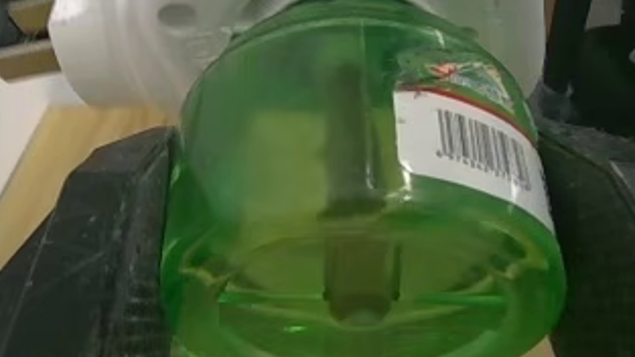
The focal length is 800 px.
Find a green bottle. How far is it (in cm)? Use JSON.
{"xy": [356, 193], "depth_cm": 6.8}
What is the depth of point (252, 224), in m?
0.071
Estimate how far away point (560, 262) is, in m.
0.075
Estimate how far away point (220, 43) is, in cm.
10.2
